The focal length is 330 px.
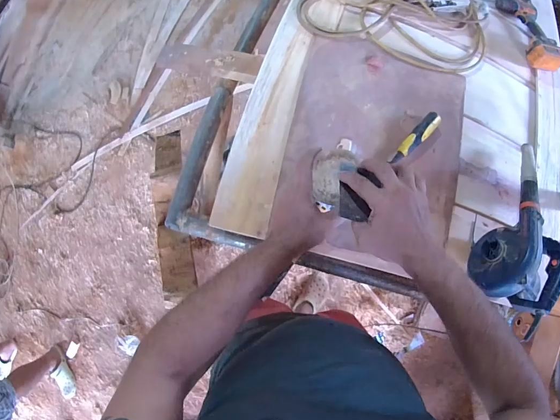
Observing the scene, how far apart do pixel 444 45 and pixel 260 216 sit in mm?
605

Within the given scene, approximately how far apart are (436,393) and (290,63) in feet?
5.30

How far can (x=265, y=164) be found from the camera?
2.007ft

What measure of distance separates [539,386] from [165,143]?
47.62 inches

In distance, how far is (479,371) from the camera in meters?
0.31

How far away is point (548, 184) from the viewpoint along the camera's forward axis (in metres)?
0.63

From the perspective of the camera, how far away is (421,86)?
0.65m

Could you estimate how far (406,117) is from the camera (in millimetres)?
634

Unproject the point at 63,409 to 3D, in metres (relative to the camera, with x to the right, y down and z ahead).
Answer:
(-1.237, 0.988, 1.280)

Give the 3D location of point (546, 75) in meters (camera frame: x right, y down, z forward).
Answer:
(0.733, -0.440, 0.671)

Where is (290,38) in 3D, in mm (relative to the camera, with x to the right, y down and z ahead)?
(11, -377, 658)

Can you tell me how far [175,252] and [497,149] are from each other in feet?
2.80

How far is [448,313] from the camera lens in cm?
34.1

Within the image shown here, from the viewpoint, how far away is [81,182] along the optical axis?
1.48 meters

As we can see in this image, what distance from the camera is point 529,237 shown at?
464 millimetres

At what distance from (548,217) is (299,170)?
62.9 centimetres

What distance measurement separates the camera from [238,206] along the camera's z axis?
23.77 inches

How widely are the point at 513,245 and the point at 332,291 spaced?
100.4cm
